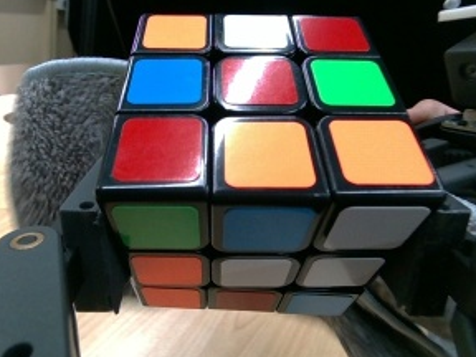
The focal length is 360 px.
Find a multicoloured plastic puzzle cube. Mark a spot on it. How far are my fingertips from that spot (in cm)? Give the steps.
Where the fingertips would meet: at (238, 190), depth: about 11.4 cm
Multicoloured plastic puzzle cube: at (268, 187), depth: about 6.8 cm
Forward = object depth - fingertip depth = 6.8 - 11.4 = -4.6 cm
Right of the fingertips: about 0.2 cm
Down from the fingertips: about -0.4 cm
Total distance = sqrt(forward^2 + right^2 + down^2) = sqrt((-4.6)^2 + 0.2^2 + (-0.4)^2) = 4.6 cm
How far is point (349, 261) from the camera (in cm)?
8.2
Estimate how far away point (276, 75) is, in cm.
8.6
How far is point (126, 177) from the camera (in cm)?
6.9
